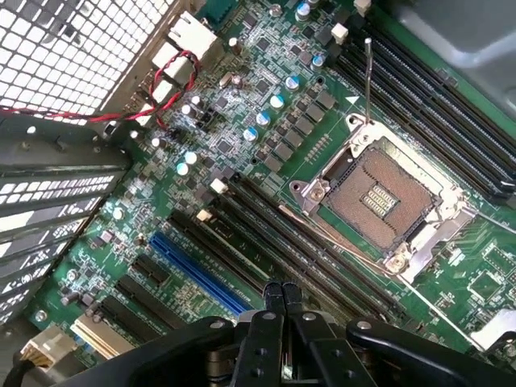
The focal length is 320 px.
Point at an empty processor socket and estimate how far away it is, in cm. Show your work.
Position in the image: (386, 198)
Edges: (347, 171), (414, 229)
Size in the image = sqrt((414 - 347)^2 + (229 - 171)^2) = 89 px
Actual size: about 5.8 cm
Depth = focal length * actual size / size in the image = 320 * 5.8 / 89 = 20.9 cm
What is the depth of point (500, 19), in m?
0.15
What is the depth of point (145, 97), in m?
0.20
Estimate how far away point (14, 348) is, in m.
0.22
